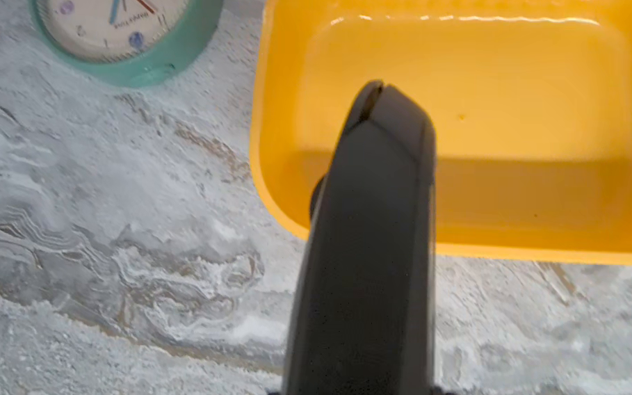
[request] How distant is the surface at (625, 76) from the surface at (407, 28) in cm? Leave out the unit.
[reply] 14.3
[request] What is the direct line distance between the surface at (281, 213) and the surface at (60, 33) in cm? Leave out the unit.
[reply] 20.0
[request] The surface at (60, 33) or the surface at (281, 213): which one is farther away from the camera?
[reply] surface at (60, 33)
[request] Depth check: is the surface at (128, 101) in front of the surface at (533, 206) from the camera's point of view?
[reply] no
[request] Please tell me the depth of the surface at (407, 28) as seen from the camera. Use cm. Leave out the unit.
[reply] 30.4
